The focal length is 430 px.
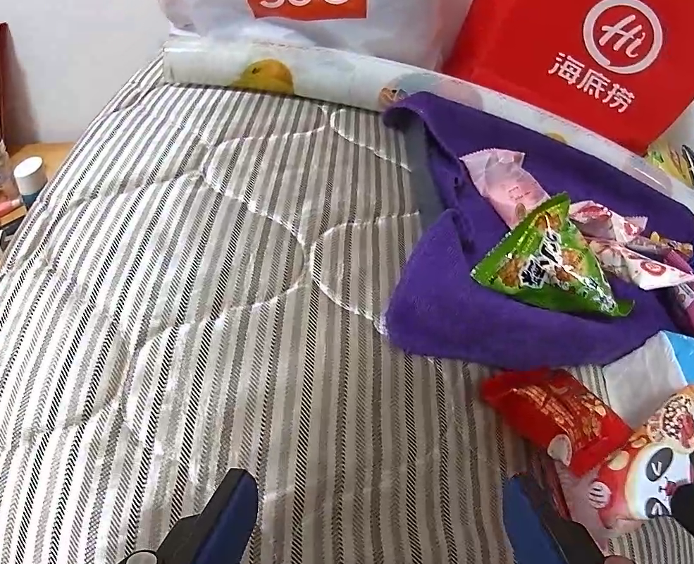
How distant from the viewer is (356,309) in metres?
0.22

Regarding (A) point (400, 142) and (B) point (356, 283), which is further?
(A) point (400, 142)

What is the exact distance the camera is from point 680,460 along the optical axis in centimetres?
13.4

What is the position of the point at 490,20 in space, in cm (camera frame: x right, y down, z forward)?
(12.4, -25.3, 33.9)

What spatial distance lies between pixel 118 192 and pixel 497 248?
0.22 meters

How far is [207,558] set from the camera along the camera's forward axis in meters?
0.07

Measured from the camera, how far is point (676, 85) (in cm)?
31.9

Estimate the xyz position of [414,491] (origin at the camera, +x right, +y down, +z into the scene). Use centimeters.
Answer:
(2.8, 8.6, 16.4)

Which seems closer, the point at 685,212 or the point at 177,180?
the point at 177,180

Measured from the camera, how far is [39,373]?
0.15 metres

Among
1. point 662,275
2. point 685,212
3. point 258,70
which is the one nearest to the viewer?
point 662,275

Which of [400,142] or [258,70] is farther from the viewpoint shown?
[400,142]

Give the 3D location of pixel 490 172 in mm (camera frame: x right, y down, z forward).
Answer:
(100, -82, 295)

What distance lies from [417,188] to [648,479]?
21.6 cm

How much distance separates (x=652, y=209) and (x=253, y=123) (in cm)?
38.8

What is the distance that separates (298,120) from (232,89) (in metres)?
0.07

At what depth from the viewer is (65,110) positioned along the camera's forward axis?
49.0cm

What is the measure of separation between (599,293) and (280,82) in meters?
0.27

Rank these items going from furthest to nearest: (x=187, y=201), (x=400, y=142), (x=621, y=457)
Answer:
(x=400, y=142), (x=187, y=201), (x=621, y=457)

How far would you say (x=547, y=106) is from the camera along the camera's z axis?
1.248 feet

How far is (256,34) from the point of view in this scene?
0.30 m

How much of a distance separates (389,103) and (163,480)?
0.992ft

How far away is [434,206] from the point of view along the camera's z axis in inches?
9.39
